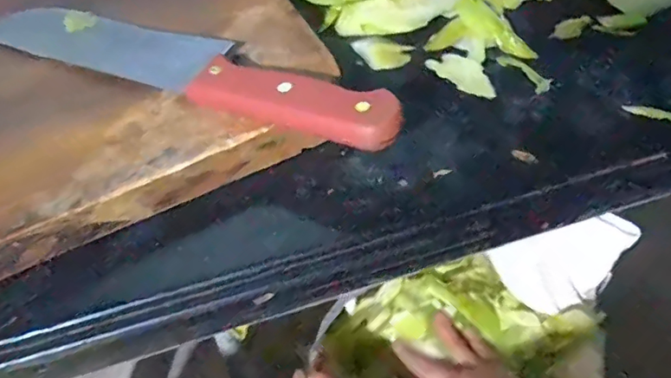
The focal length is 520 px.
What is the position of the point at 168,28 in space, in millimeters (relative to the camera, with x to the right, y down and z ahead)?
(-102, -98, 319)

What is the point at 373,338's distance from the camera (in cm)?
55.2

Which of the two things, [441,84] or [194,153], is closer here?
[194,153]

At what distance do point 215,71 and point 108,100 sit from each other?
65 mm

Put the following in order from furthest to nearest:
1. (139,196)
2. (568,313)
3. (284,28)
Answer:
(568,313) → (284,28) → (139,196)

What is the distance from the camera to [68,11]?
1.120 ft

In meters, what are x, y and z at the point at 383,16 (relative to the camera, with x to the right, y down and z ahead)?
(0.031, -0.111, 0.339)

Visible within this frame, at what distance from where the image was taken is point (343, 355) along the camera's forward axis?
0.542 meters

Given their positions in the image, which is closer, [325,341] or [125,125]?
[125,125]

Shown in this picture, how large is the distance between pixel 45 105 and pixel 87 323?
124mm

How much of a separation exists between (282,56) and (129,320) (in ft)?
0.532

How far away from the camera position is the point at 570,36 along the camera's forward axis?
1.093 ft

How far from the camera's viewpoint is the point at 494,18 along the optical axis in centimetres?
33.4

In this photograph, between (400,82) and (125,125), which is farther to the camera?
(400,82)

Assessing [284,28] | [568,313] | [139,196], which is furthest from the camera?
[568,313]

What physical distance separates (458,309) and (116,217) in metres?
0.407

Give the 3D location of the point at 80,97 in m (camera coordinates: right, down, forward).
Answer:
(-0.142, -0.051, 0.289)

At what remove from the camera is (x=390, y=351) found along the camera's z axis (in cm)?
54.4

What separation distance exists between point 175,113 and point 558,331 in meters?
0.448

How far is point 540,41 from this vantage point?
33.2cm

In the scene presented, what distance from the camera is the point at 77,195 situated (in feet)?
0.823

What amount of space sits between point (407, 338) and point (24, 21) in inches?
17.28

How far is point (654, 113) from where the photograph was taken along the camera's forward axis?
0.921 feet
